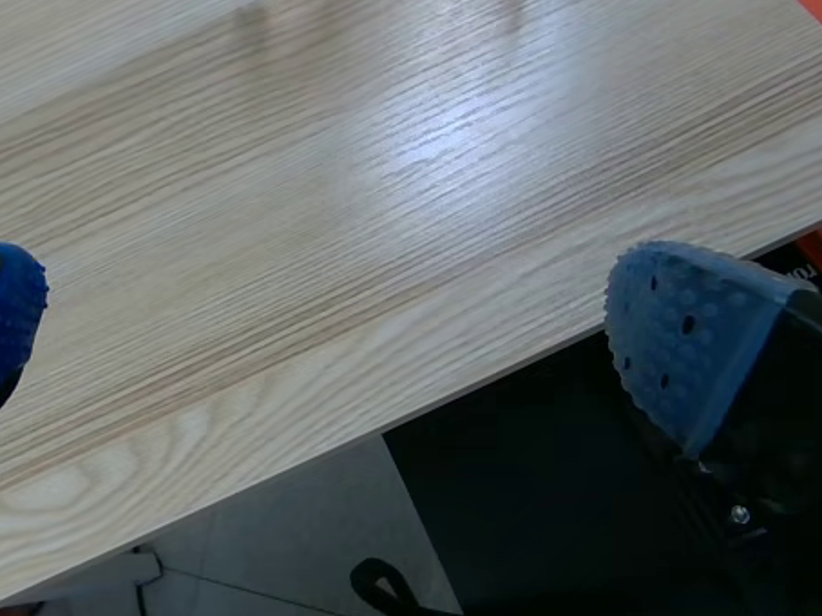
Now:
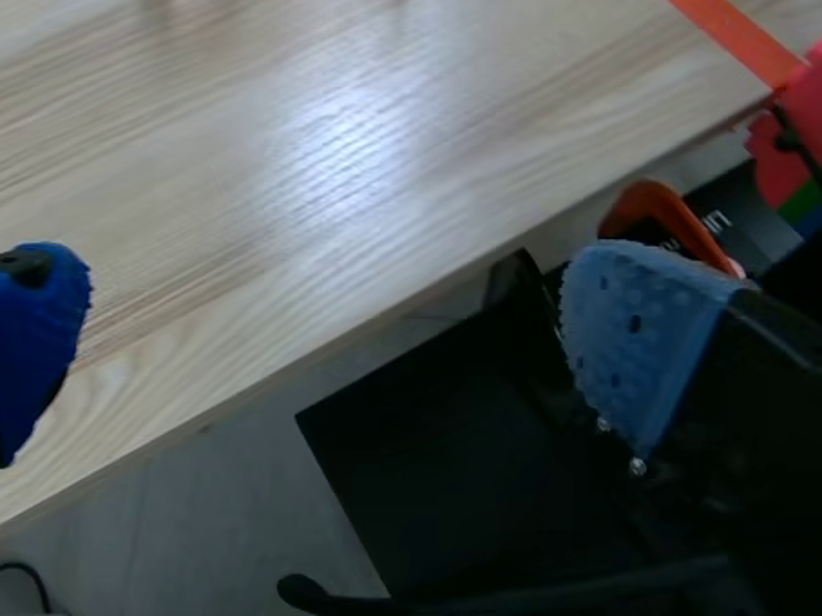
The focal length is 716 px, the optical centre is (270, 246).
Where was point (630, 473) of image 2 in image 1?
[731, 521]
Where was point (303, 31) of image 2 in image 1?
[404, 60]
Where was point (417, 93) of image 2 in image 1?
[524, 138]
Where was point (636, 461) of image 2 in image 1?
[738, 508]
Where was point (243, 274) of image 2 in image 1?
[325, 331]
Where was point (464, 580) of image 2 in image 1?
[539, 605]
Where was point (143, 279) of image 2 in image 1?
[225, 328]
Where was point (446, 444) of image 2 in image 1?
[531, 465]
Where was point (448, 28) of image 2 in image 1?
[565, 62]
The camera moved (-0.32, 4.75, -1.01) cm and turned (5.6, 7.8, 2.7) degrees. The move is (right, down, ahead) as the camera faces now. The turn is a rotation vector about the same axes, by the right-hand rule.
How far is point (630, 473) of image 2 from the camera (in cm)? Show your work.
In image 1: (731, 521)
Lens distortion: small
Corrected for the turn = (731, 521) rotated by (-5.6, -7.8, -2.7) degrees = (632, 561)
Parallax in y = 561 − 473 = 88 px
Pixels from centre = 561 − 246 = 315 px
Depth = (focal length × move down − pixels from centre × move ahead) / parallax = (716 × 4.75 − 315 × (-1.01)) / 88 = (3401 − (-318.15)) / 88 = 3719.15 / 88 = 42.3 cm
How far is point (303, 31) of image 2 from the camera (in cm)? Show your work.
In image 1: (404, 60)
Lens distortion: small
Corrected for the turn = (404, 60) rotated by (-5.6, -7.8, -2.7) degrees = (296, 132)
Parallax in y = 132 − 31 = 101 px
Pixels from centre = 132 − 246 = -114 px
Depth = (focal length × move down − pixels from centre × move ahead) / parallax = (716 × 4.75 − (-114) × (-1.01)) / 101 = (3401 − 115.14) / 101 = 3285.86 / 101 = 32.5 cm
